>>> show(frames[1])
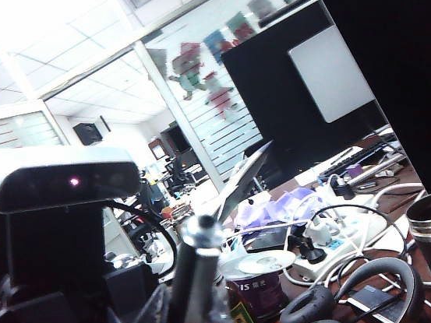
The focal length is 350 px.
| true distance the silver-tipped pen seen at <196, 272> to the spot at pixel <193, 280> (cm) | 0.2 |
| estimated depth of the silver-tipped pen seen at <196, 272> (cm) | 8.9 |
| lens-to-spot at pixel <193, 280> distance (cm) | 8.9 |
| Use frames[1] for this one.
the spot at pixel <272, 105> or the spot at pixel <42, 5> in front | spot at pixel <272, 105> |
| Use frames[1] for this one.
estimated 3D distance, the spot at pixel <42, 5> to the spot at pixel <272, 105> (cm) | 268.5 |
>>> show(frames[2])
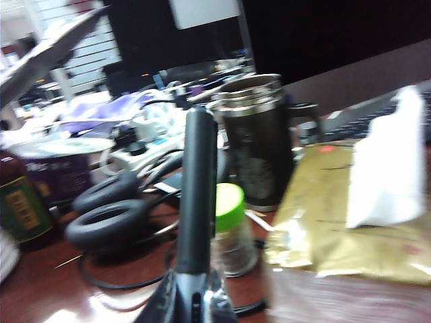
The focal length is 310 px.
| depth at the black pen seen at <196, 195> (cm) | 9.6 |
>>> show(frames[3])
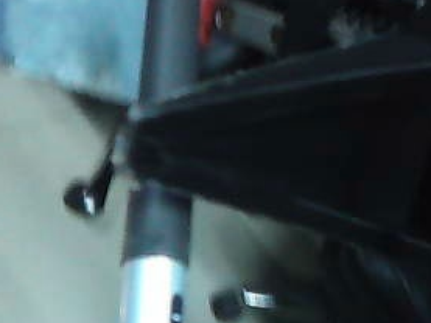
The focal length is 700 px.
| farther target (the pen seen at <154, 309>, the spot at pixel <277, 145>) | spot at pixel <277, 145> |
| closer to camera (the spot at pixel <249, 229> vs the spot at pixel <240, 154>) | spot at pixel <240, 154> |
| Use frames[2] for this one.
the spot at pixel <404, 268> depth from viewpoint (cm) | 16.1 |
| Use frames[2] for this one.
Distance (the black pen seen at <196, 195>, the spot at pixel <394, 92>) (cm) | 48.3 |
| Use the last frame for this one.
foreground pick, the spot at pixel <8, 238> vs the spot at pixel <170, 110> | spot at pixel <170, 110> |
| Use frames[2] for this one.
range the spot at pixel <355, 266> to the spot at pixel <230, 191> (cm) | 14.1 |
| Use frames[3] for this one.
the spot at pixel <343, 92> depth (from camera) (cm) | 11.7 |
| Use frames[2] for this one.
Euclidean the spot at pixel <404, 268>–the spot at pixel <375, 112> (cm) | 43.6 |
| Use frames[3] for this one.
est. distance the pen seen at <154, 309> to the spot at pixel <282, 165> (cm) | 3.8 |
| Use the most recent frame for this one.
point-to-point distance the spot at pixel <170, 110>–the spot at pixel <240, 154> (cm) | 1.6 |
